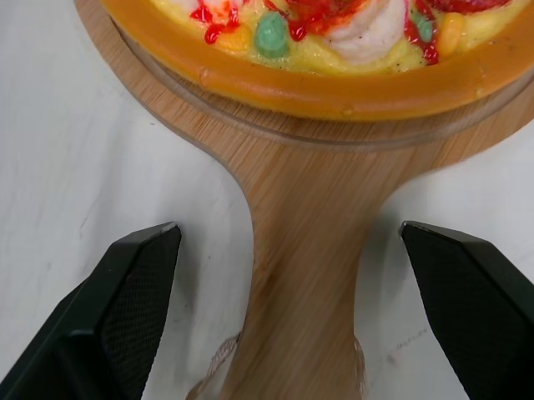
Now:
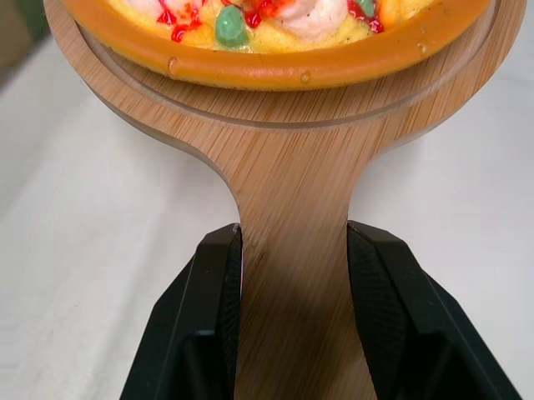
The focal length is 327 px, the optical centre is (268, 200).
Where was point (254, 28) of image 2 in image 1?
moved
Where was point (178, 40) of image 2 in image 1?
moved
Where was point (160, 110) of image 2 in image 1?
moved
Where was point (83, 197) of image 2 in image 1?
[87, 48]
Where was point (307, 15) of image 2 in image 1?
moved
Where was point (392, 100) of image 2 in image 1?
moved
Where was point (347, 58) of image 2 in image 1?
moved
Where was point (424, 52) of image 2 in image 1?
moved
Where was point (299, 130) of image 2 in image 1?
moved
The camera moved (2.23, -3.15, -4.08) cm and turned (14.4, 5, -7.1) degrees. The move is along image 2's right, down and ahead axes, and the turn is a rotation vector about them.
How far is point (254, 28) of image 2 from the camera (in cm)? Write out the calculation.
In image 1: it moved, so can't triangulate
Depth ≈ 9.8 cm
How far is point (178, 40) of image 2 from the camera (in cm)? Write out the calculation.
In image 1: it moved, so can't triangulate
Depth ≈ 10.0 cm
